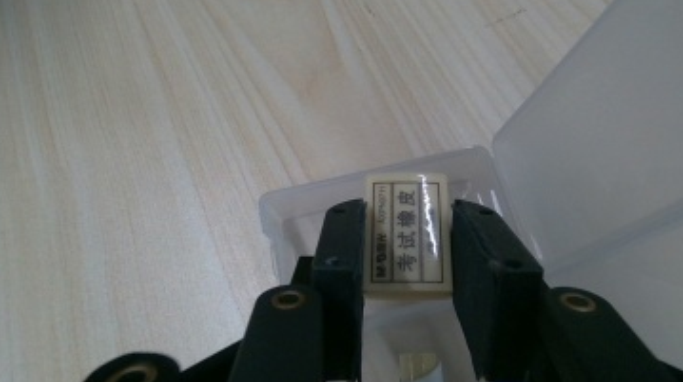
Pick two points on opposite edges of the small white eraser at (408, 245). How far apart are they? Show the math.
True size ≈ 2.9 cm
Edge pixels: (408, 173), (408, 297)
Apparent size = 297 - 173 = 124 px
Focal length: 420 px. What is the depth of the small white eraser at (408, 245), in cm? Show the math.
Distance = focal length × true size / apparent size = 420 × 2.9 / 124 = 9.8 cm
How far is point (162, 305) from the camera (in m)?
0.13
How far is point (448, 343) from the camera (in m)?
0.12
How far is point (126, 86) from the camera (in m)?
0.17
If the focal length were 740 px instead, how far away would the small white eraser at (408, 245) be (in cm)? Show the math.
Distance = focal length × true size / apparent size = 740 × 2.9 / 124 = 17.3 cm
